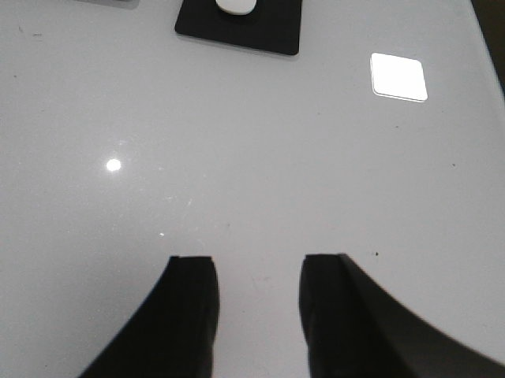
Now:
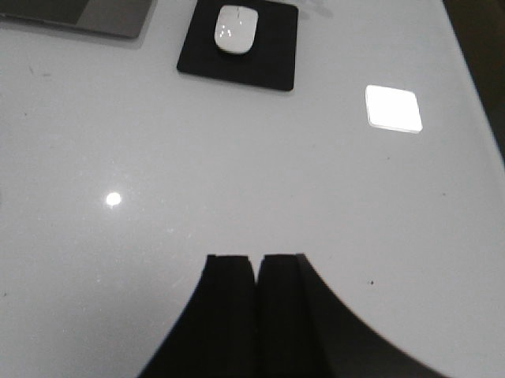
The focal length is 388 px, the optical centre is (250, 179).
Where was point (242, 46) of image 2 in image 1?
[245, 6]
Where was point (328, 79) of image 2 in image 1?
[334, 43]
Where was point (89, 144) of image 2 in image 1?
[83, 108]
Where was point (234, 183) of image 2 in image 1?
[235, 151]
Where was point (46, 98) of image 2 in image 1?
[36, 59]
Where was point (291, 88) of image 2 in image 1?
[296, 52]
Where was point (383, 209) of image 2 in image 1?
[388, 179]
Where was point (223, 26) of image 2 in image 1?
out of view
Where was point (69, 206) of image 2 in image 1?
[63, 172]
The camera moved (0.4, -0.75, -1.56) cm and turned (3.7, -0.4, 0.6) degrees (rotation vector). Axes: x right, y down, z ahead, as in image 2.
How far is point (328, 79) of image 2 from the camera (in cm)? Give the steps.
Match in image 1: (334, 43)
Lens distortion: small
Without the rotation = (334, 43) rotated by (-3.7, 0.4, -0.6) degrees = (334, 70)
Disparity in y = 70 - 79 = -9 px, too small to triangulate
Depth ≈ 57.0 cm
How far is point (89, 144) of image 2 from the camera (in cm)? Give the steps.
Match in image 1: (83, 108)
Lens distortion: small
Without the rotation = (83, 108) rotated by (-3.7, 0.4, -0.6) degrees = (87, 136)
Disparity in y = 136 - 144 = -8 px, too small to triangulate
Depth ≈ 44.6 cm
